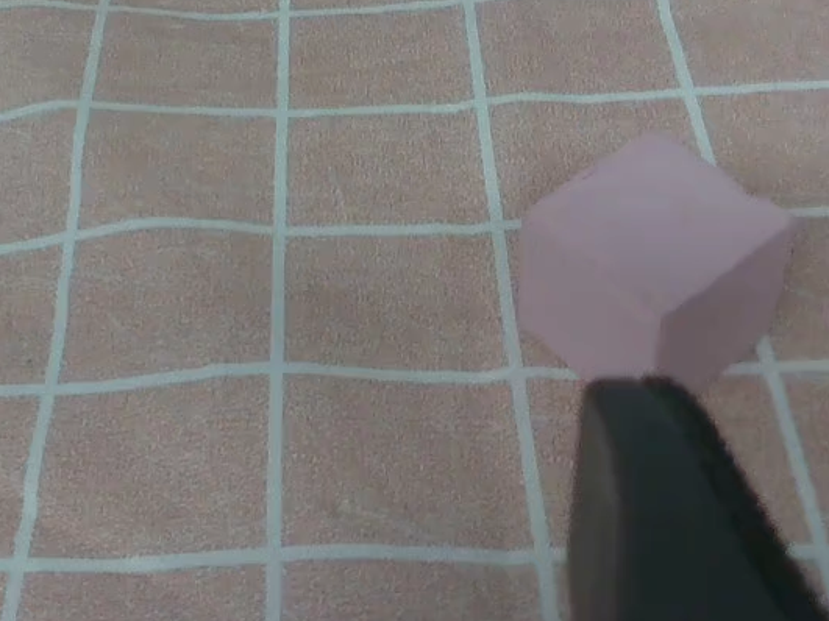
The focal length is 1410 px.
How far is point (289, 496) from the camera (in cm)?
26.7
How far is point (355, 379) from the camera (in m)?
0.28
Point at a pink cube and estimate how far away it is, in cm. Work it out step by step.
Location: (656, 247)
Opposite edges: (539, 201), (756, 340)
Apparent size = sqrt((756 - 539)**2 + (340 - 201)**2) = 258 px
Physical size ~ 5.0 cm
Distance = focal length * physical size / apparent size = 1410 * 5.0 / 258 = 27.3 cm
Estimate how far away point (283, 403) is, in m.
0.28
